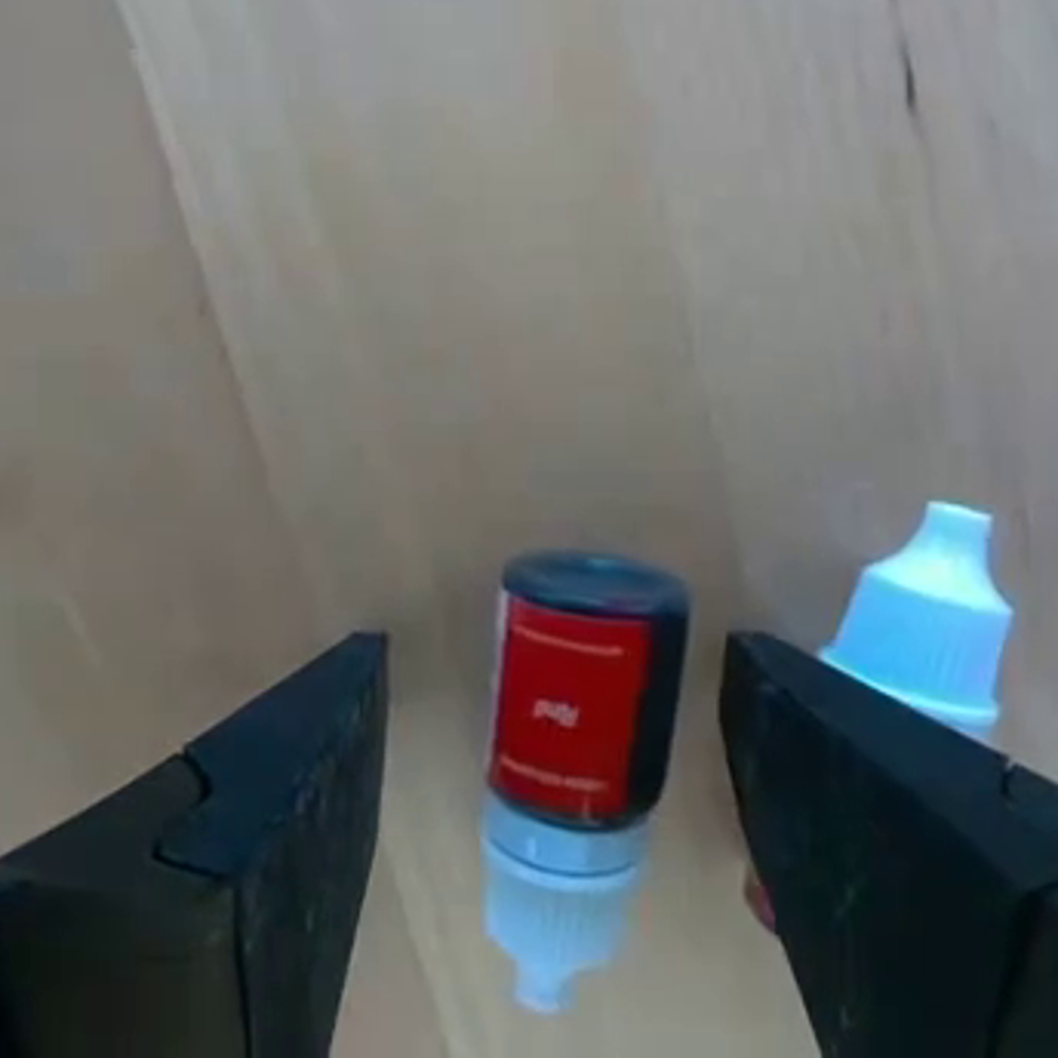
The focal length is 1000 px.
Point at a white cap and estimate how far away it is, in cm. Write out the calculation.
Pixel: (927, 625)
Opposite edges: (864, 569), (1005, 639)
Size in pixels = √((1005 − 864)² + (639 − 569)²) = 157 px
True size ≈ 1.4 cm
Distance = focal length × true size ÷ size in pixels = 1000 × 1.4 ÷ 157 = 8.9 cm
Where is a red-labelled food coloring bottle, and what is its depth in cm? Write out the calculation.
Pixel: (592, 607)
Opposite edges: (487, 775), (661, 788)
Size in pixels = √((661 − 487)² + (788 − 775)²) = 174 px
True size ≈ 1.7 cm
Distance = focal length × true size ÷ size in pixels = 1000 × 1.7 ÷ 174 = 9.8 cm
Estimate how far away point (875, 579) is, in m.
0.099
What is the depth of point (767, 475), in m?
0.106
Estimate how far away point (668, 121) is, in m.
0.099
